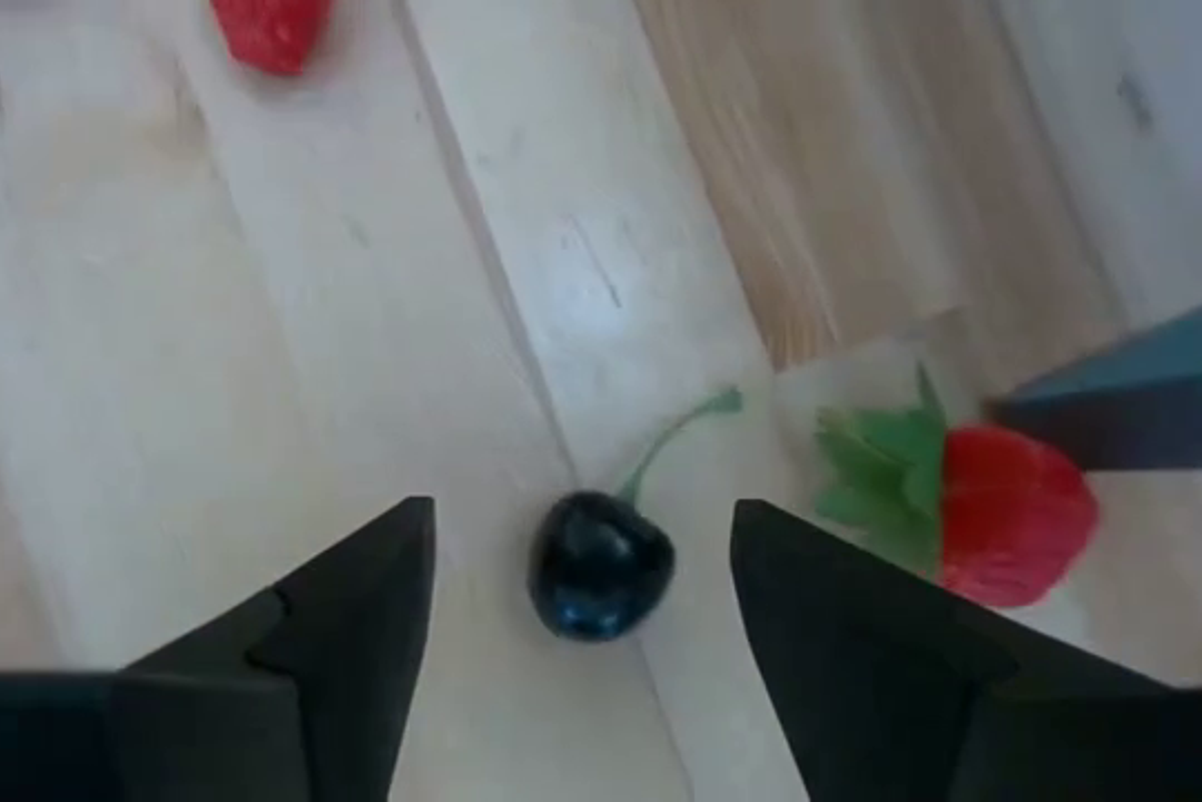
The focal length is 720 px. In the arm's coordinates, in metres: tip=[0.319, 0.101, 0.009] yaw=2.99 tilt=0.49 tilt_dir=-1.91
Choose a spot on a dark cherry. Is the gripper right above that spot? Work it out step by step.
Dark cherry: pixel (588, 566)
Where the gripper would land: (569, 522)
Offset right in the image ≈ 0.003 m
Offset up in the image ≈ -0.008 m
Image right, in the arm's axes = (cos(yaw), sin(yaw)) = (cos(2.99), sin(2.99)) = (-0.989, 0.151)
Image up, in the arm's axes = (-sin(yaw), cos(yaw)) = (-0.151, -0.989)
Move = offset right × image right + offset up × image up = 0.003 × (-0.989, 0.151) + (-0.008) × (-0.151, -0.989) = (-0.002, 0.008) m
New position = tip + move = (0.319, 0.101) + (-0.002, 0.008) = (0.317, 0.109) m
Distance to move = √((-0.002)² + 0.008²) = 0.008 m
Lined up (within 0.02 m)? 0.008 < 0.02, so yes
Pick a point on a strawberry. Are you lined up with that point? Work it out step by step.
Strawberry: pixel (998, 513)
Where the gripper would land: (569, 522)
Offset right in the image ≈ 0.075 m
Offset up in the image ≈ 0.002 m
Image right, in the arm's axes = (cos(yaw), sin(yaw)) = (cos(2.99), sin(2.99)) = (-0.989, 0.151)
Image up, in the arm's axes = (-sin(yaw), cos(yaw)) = (-0.151, -0.989)
Move = offset right × image right + offset up × image up = 0.075 × (-0.989, 0.151) + 0.002 × (-0.151, -0.989) = (-0.074, 0.009) m
New position = tip + move = (0.319, 0.101) + (-0.074, 0.009) = (0.245, 0.110) m
Distance to move = √((-0.074)² + 0.009²) = 0.075 m
Lined up (within 0.02 m)? 0.075 ≥ 0.02, so no
